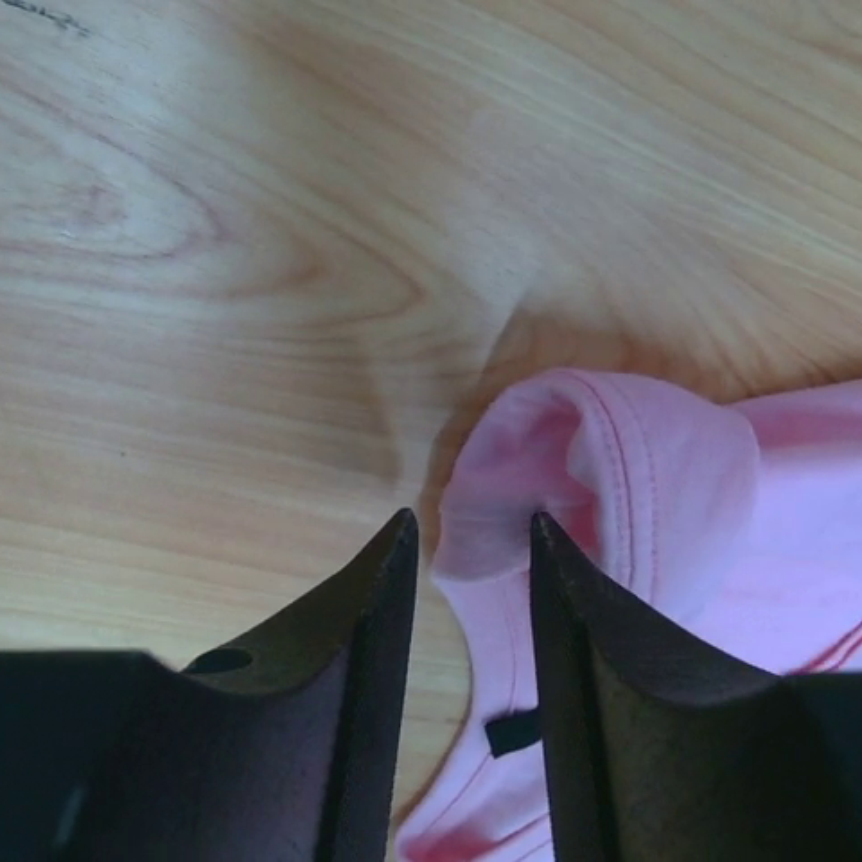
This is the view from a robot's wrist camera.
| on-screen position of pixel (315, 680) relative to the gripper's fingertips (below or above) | below |
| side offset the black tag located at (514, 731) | right 0.013 metres |
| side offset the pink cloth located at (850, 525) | right 0.092 metres |
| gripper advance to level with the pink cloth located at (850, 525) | 0.013 metres |
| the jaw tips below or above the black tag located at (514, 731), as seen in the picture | above |
